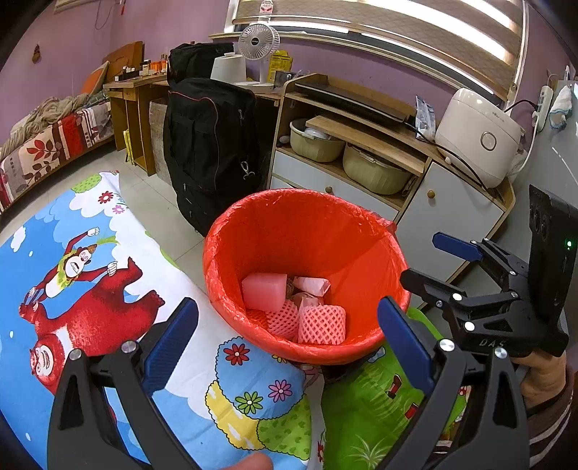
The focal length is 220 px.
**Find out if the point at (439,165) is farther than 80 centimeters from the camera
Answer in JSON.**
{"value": false}

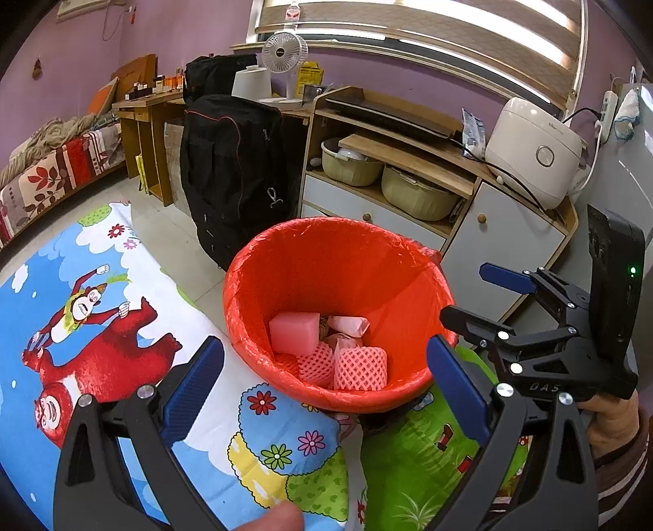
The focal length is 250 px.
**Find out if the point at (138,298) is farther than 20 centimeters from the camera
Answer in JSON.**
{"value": true}

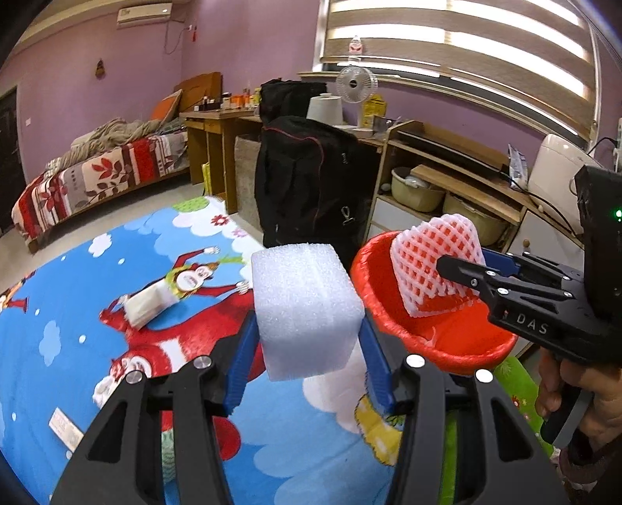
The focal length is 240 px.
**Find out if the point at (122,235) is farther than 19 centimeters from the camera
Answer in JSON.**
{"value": true}

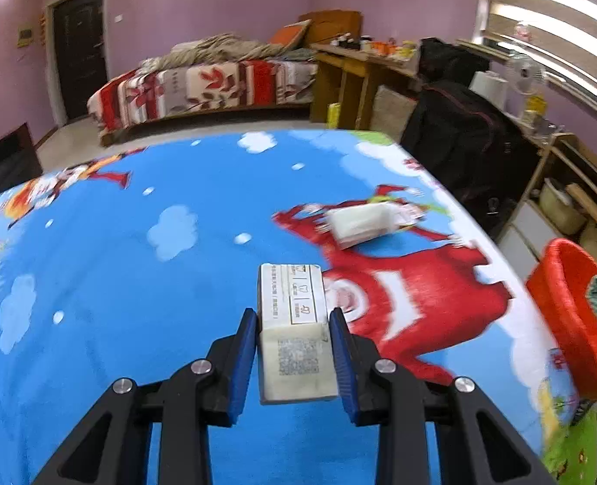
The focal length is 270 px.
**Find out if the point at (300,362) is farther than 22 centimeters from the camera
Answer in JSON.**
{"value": false}

